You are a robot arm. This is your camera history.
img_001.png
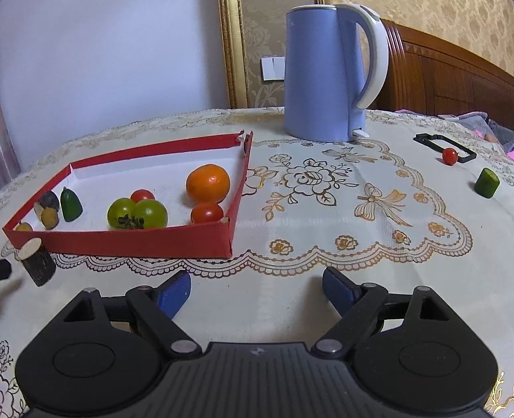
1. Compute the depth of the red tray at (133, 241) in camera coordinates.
Roughly 6.7 inches.
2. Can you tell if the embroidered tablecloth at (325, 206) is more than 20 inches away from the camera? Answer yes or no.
no
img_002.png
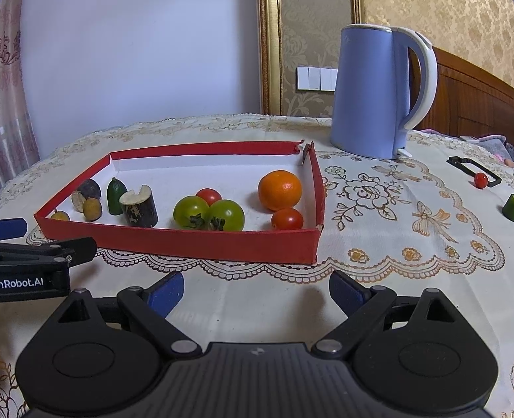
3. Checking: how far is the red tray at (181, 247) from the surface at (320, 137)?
The distance is about 14.8 inches.
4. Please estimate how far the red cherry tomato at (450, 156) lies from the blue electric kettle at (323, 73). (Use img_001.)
roughly 9.1 inches
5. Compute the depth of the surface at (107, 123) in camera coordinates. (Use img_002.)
The camera is 35.5 inches from the surface at (107, 123).
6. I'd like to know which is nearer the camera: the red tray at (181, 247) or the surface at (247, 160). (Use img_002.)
Should be the red tray at (181, 247).
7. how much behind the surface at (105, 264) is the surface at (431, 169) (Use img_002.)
Looks like 6.1 inches.
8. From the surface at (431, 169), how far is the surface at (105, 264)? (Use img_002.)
Somewhere around 18.7 inches.
